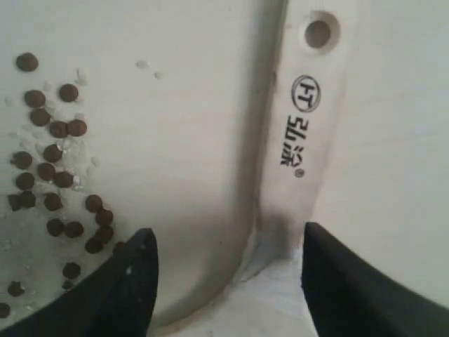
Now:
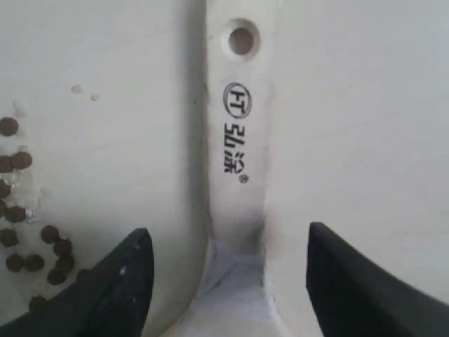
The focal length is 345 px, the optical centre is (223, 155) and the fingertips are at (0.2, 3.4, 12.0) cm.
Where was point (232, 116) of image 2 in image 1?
[298, 109]
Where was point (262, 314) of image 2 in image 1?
[293, 308]
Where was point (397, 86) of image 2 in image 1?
out of view
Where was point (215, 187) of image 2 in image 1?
[267, 178]
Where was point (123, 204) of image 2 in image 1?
[169, 183]
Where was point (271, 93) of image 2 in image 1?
[341, 89]
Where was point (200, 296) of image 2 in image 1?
[235, 282]
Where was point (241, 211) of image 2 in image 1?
[291, 205]
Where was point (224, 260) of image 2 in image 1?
[266, 251]
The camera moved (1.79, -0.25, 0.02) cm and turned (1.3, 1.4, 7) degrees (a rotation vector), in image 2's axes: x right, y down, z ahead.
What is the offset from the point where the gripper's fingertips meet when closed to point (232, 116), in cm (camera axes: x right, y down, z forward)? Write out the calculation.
Same point in image 1: (298, 109)
Lens distortion: small
Corrected for the turn = (298, 109) rotated by (-1.3, -1.4, -7) degrees = (283, 109)
Parallax in x = 283 - 232 = 51 px
Pixels from centre = 283 - 223 = 60 px
Depth = (focal length * move right - pixels from centre * move ahead) / parallax = (345 * 1.79 - 60 * 0.02) / 51 = (617.55 - 1.2) / 51 = 616.35 / 51 = 12.1 cm
Right of the camera = (x - centre x) * depth / focal length = (232 - 223) * 12.1 / 345 = 0.3 cm
Down from the camera = (y - centre y) * depth / focal length = (116 - 155) * 12.1 / 345 = -1.4 cm
Offset = (right, down, depth) - fingertips = (0.3, -1.4, 12.1) - (0.2, 3.4, 12.0) = (0.1, -4.8, 0.1) cm
Between the fingers? no
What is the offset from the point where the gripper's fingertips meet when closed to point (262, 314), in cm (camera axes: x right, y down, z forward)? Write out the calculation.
Same point in image 1: (293, 308)
Lens distortion: small
Corrected for the turn = (293, 308) rotated by (-1.3, -1.4, -7) degrees = (304, 307)
Parallax in x = 304 - 262 = 42 px
Pixels from centre = 304 - 223 = 81 px
Depth = (focal length * move right - pixels from centre * move ahead) / parallax = (345 * 1.79 - 81 * 0.02) / 42 = (617.55 - 1.62) / 42 = 615.93 / 42 = 14.7 cm
Right of the camera = (x - centre x) * depth / focal length = (262 - 223) * 14.7 / 345 = 1.7 cm
Down from the camera = (y - centre y) * depth / focal length = (314 - 155) * 14.7 / 345 = 6.8 cm
Offset = (right, down, depth) - fingertips = (1.7, 6.8, 14.7) - (0.2, 3.4, 12.0) = (1.5, 3.4, 2.7) cm
Between the fingers? no
